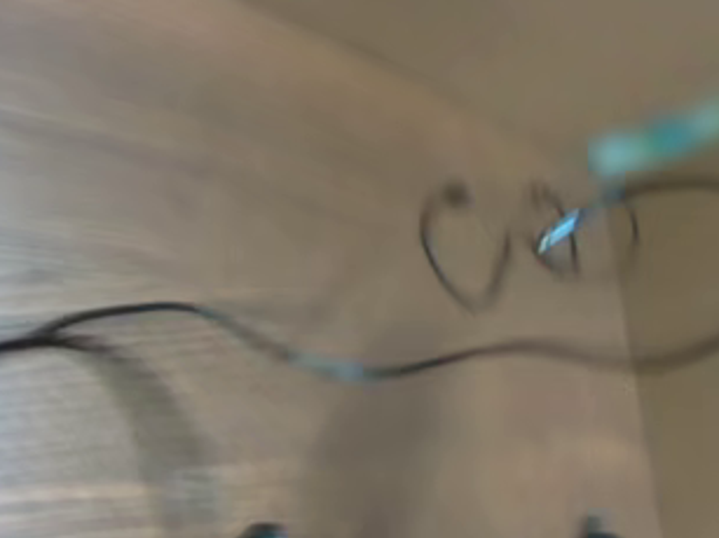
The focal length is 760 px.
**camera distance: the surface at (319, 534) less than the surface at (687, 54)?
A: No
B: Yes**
B

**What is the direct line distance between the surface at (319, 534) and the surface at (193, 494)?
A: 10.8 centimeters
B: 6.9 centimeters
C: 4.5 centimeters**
A

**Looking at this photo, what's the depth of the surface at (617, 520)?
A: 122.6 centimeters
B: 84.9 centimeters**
B

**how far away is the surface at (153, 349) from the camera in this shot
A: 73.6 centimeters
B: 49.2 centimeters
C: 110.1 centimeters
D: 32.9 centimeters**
B

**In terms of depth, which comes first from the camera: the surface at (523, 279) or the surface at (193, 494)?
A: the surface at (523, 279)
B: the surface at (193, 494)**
B

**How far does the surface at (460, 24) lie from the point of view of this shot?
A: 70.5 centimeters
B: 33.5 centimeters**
A

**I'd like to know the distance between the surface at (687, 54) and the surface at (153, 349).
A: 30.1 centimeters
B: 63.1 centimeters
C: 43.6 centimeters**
B

